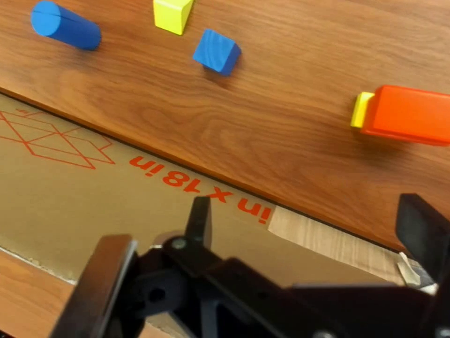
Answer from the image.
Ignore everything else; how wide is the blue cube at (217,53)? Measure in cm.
3.6 cm or so.
